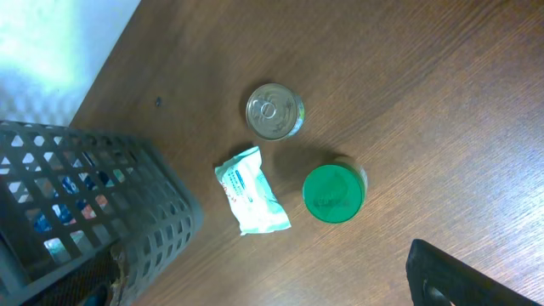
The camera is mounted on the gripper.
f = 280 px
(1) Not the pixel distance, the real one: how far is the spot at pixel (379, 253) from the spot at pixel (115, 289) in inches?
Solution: approximately 13.9 inches
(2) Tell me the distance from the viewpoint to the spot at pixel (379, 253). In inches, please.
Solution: approximately 14.4 inches
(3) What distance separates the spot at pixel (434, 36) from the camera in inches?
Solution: approximately 12.5 inches
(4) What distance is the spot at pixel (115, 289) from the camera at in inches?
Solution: approximately 3.4 inches
